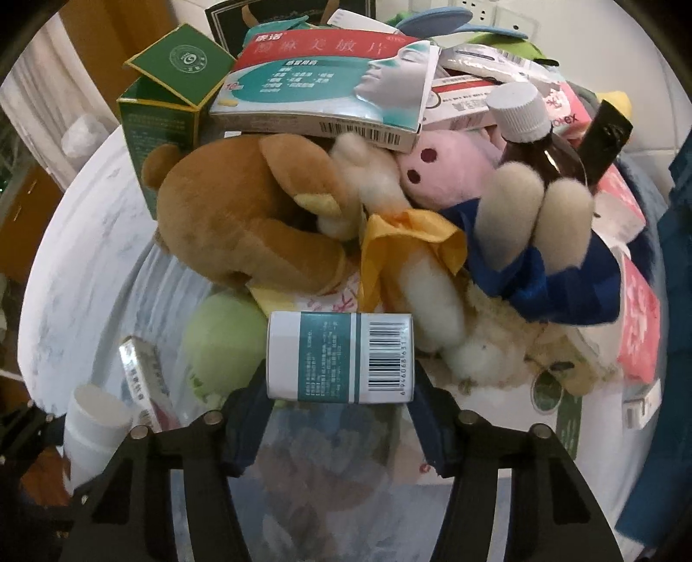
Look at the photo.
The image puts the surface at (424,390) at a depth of 92 mm.
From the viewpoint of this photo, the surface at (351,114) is 91 mm away.
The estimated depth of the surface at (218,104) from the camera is 95 mm.
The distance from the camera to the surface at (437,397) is 88 mm.
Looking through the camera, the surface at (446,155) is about 97 mm away.
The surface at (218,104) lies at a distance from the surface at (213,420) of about 137 mm.
